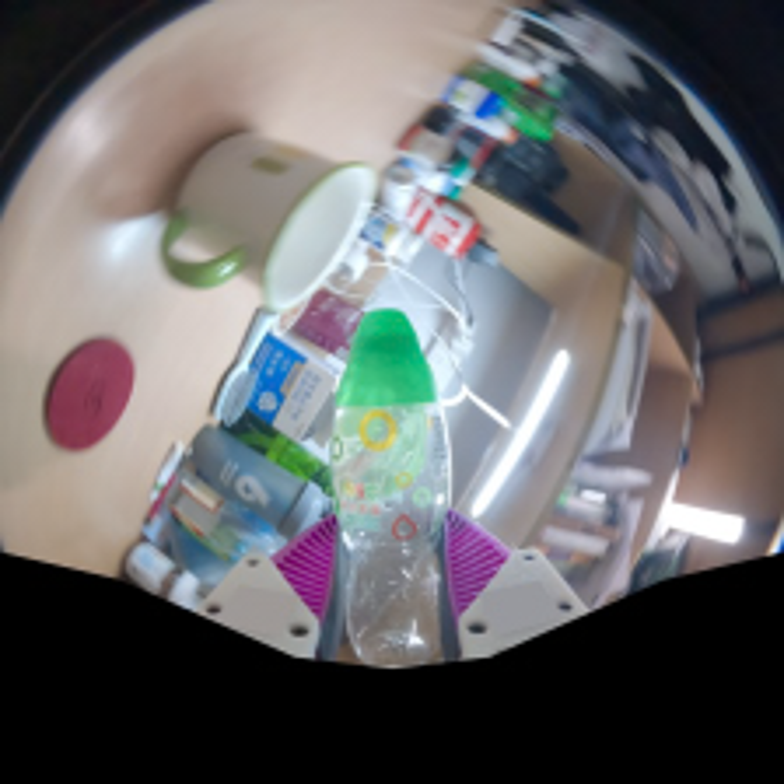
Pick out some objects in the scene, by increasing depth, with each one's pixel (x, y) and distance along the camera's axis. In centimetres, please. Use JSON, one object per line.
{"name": "white mug", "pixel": [288, 215], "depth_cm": 10.6}
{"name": "gray bottle", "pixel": [236, 470], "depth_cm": 35.7}
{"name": "blue and white box", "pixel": [292, 390], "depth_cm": 42.8}
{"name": "red and white box", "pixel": [446, 225], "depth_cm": 52.6}

